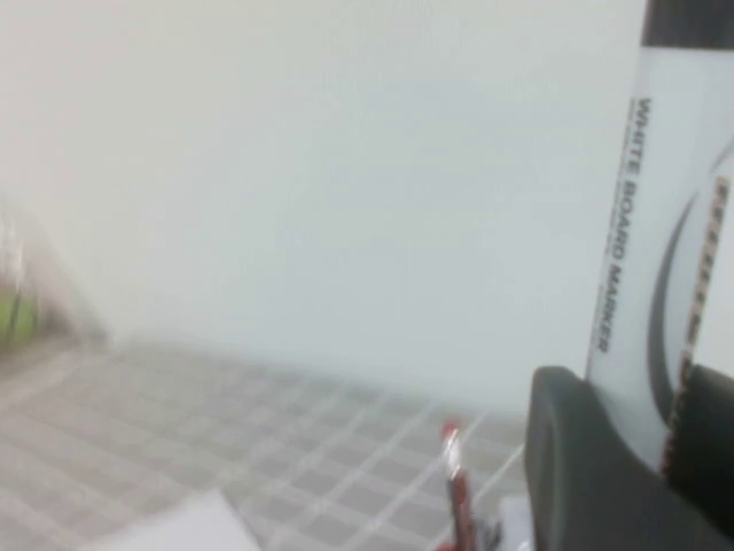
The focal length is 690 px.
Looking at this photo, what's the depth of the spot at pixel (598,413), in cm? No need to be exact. around 10 cm
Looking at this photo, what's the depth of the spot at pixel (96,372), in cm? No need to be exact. around 81 cm
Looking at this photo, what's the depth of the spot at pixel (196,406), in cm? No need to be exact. around 67 cm
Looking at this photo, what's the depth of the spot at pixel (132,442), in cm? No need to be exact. around 62 cm
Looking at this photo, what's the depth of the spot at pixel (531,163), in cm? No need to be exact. around 45 cm
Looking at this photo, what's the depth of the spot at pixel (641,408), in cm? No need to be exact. around 10 cm
